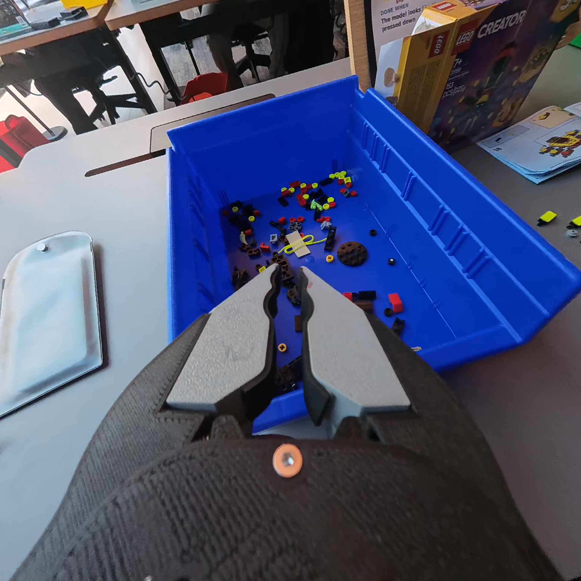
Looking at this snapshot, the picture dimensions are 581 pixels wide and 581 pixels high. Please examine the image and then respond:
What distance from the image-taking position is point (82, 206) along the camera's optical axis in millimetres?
386

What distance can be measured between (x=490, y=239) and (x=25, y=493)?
403 millimetres

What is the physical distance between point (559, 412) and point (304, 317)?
21.5cm

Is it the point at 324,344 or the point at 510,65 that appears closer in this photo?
the point at 324,344

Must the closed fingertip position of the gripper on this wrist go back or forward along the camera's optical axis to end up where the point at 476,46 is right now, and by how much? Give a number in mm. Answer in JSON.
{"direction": "forward", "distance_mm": 76}

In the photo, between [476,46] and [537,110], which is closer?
[476,46]

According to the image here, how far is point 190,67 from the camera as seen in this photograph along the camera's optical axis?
101.80 inches

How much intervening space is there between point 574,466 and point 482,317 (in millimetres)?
110

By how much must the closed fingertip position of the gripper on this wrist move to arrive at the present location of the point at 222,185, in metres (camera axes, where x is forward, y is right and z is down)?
(0.161, -0.087, -0.120)

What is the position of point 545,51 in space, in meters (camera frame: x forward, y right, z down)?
(0.262, 0.274, -0.257)

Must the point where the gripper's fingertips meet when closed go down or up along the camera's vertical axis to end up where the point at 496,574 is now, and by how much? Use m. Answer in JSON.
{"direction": "down", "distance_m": 0.058}

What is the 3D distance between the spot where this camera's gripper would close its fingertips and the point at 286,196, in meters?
0.210

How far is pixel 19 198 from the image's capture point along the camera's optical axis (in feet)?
1.388

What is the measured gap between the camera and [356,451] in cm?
5.1

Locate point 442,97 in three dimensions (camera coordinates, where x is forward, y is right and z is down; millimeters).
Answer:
(256, 160, -203)

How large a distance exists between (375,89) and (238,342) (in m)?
0.287

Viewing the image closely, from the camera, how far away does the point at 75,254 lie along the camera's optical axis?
0.315 meters

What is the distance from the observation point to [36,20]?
44.07 inches

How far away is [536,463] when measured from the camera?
16.5 cm

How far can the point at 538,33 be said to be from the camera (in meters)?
0.242

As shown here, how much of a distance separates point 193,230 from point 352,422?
0.676ft

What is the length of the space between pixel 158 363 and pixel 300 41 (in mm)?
2366

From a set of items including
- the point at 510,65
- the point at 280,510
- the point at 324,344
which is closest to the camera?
the point at 280,510

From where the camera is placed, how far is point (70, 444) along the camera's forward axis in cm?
21.3

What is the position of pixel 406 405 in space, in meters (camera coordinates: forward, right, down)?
(0.064, 0.030, 0.030)

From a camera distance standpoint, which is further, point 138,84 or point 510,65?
point 138,84

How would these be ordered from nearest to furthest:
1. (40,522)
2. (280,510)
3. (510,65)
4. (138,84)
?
1. (280,510)
2. (40,522)
3. (510,65)
4. (138,84)
